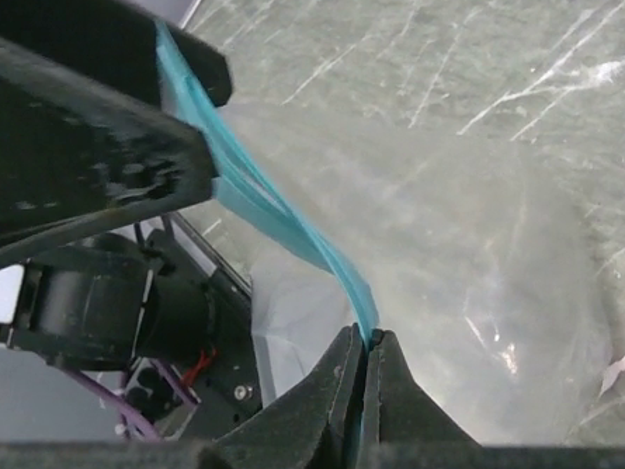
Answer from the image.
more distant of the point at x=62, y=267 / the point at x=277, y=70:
the point at x=277, y=70
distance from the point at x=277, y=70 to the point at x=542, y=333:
320 mm
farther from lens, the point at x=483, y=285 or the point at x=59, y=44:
the point at x=483, y=285
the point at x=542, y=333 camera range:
342 mm
